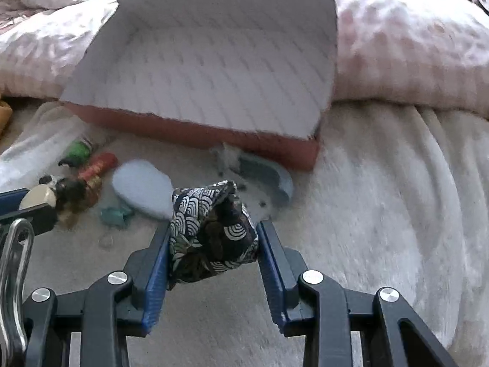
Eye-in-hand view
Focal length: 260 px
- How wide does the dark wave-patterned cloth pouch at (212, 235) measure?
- 3.3 centimeters.
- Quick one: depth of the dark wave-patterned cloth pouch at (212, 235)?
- 9.6 centimeters.
